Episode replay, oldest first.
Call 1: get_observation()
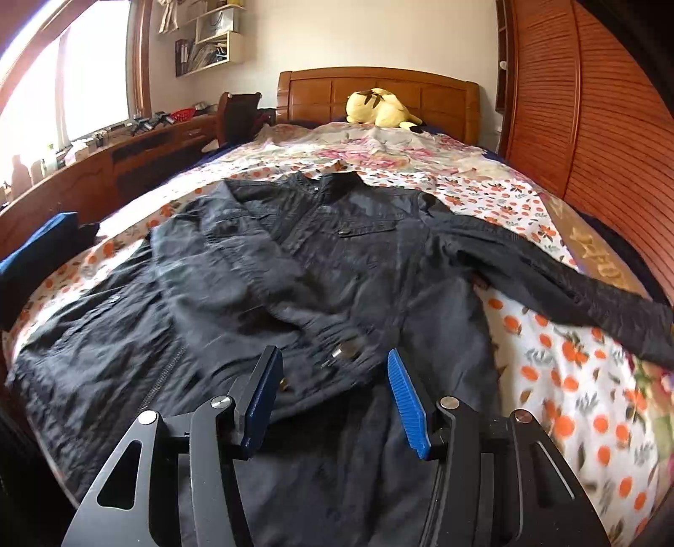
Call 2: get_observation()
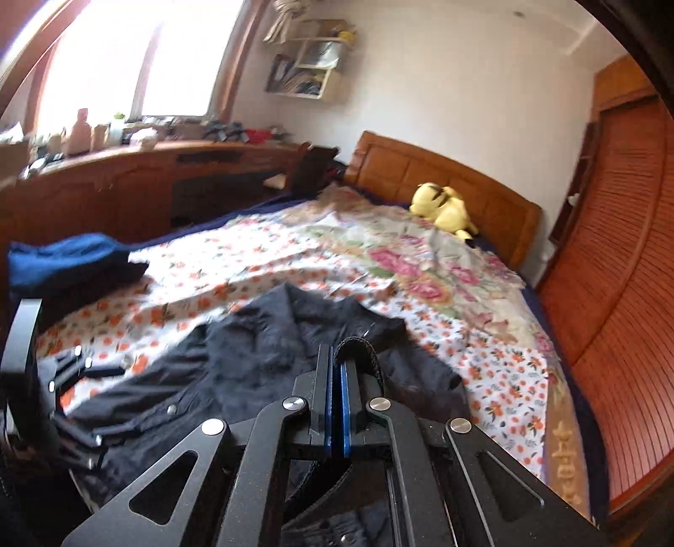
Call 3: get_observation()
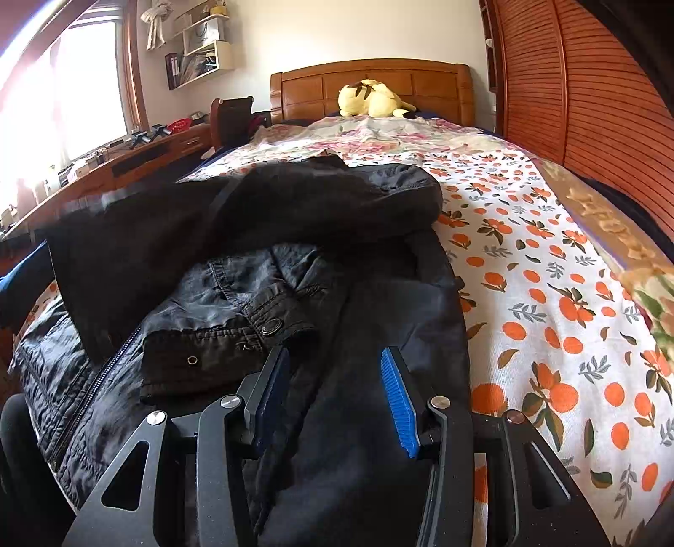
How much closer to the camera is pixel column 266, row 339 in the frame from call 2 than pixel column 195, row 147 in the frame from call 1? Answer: 93.0 centimeters
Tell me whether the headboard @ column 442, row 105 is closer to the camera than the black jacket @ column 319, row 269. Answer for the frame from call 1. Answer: no
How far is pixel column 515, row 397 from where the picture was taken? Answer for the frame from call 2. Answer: 49.2 centimeters
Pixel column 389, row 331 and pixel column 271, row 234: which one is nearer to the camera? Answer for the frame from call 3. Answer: pixel column 389, row 331
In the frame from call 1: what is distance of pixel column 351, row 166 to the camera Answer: 74.6 centimeters
